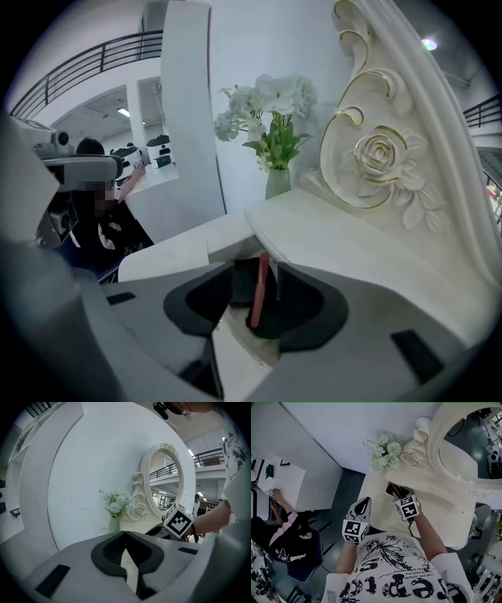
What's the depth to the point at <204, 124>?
57 cm.
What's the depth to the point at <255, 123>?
11 cm.
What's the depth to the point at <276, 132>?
16 cm.
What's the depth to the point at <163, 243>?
24 cm.
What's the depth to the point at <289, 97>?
9 cm.
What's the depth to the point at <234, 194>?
66 cm.
